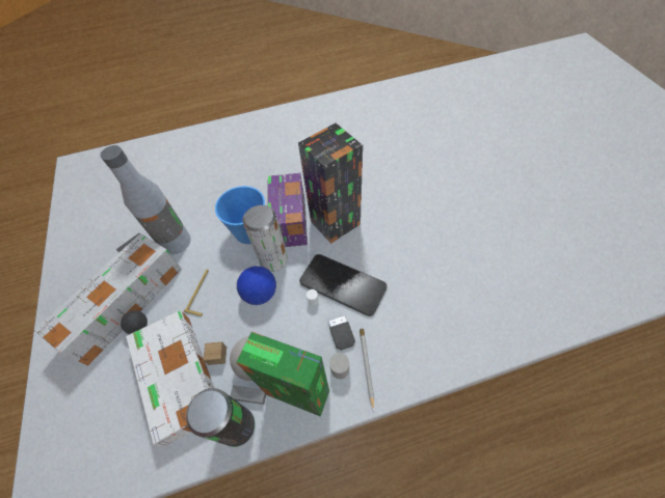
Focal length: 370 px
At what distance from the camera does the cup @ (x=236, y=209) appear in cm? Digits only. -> 71.4
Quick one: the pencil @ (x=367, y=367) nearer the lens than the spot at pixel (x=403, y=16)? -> yep
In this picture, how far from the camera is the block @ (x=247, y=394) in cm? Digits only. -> 54.9
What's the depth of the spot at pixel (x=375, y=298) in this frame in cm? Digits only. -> 63.0
